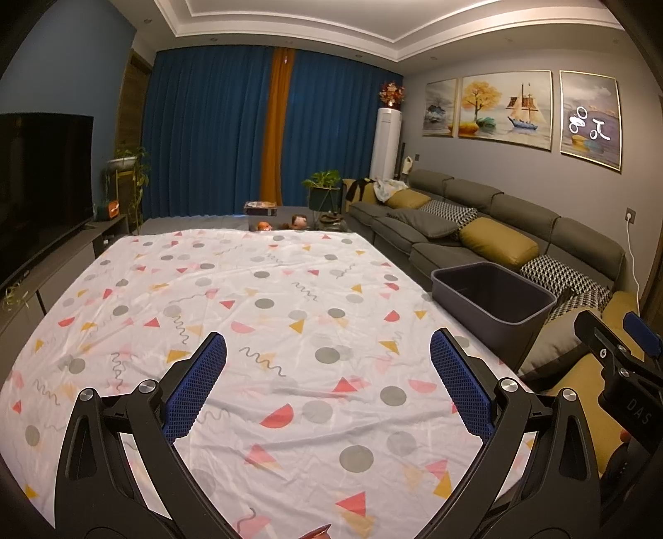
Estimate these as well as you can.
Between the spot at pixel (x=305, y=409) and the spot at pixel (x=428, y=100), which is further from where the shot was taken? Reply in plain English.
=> It would be the spot at pixel (x=428, y=100).
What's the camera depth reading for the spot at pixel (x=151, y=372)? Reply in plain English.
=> Approximately 0.226 metres.
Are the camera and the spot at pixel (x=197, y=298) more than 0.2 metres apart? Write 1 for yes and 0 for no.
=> 1
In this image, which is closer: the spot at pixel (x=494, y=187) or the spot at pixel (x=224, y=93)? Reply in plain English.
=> Pretty sure it's the spot at pixel (x=494, y=187).
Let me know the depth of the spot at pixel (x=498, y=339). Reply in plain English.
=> It's 0.319 metres away.
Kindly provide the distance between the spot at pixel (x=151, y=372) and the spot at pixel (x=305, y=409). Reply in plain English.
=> ~0.189 metres
